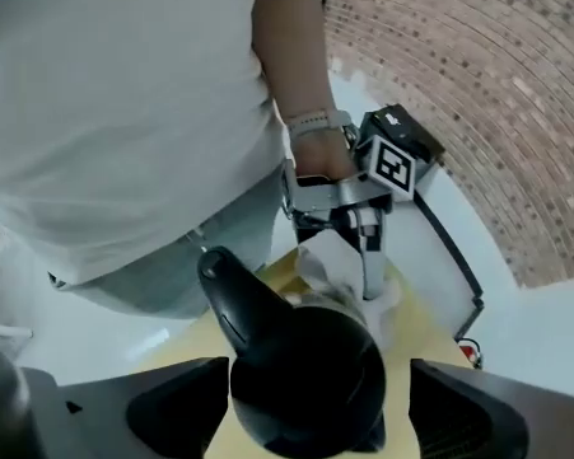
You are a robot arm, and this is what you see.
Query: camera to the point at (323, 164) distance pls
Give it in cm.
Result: approx. 22.7 cm
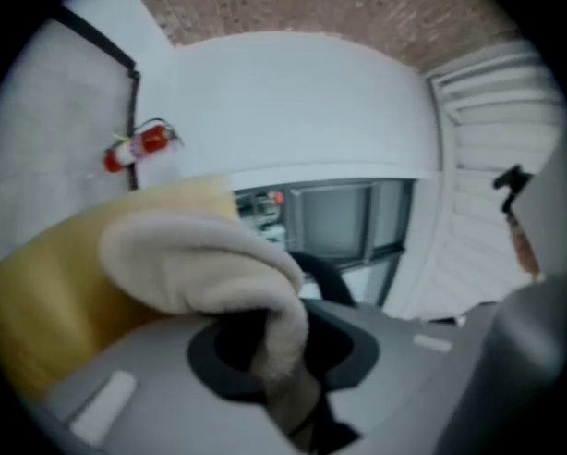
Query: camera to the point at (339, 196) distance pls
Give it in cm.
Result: approx. 118.9 cm
